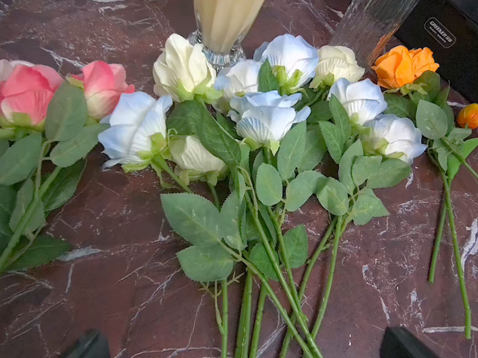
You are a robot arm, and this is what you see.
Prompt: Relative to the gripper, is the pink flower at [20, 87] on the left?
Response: yes

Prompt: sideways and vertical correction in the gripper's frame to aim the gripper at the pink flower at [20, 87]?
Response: 20.1 cm to the left, 3.8 cm up

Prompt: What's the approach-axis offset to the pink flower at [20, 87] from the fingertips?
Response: 20.3 cm

